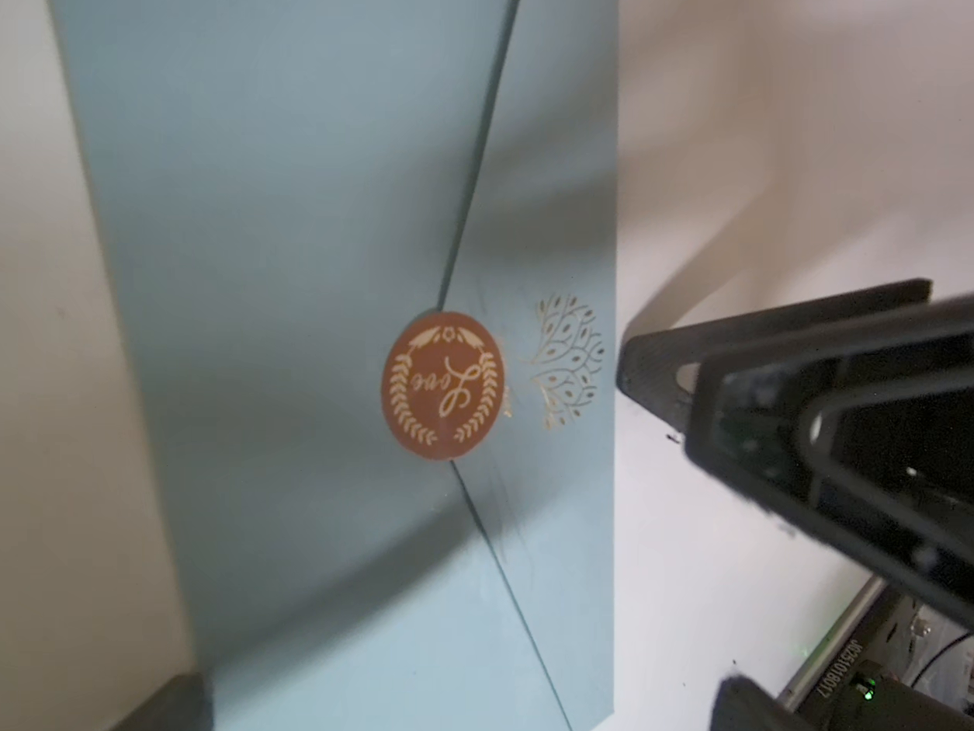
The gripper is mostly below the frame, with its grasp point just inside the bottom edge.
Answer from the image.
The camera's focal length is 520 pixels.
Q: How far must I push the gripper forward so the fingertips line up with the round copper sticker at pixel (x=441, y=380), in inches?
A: 1.7 in.
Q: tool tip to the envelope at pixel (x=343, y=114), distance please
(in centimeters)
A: 10.1 cm.
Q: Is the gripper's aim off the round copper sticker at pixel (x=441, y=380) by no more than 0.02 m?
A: No.
